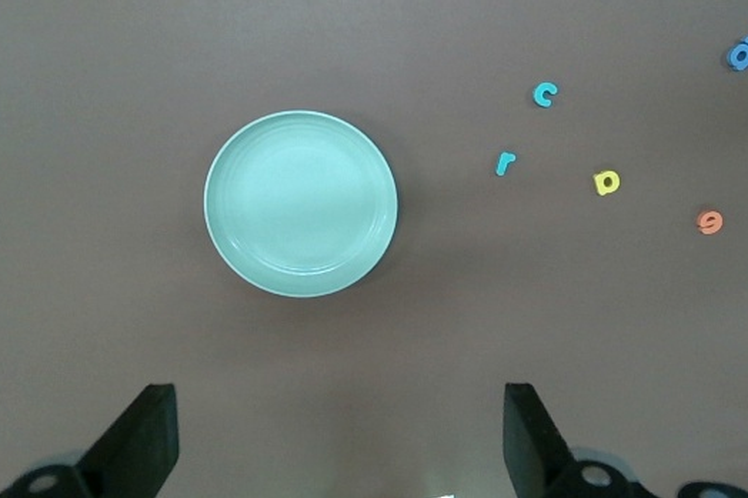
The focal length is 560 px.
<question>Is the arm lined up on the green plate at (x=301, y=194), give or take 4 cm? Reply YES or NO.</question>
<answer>NO.</answer>
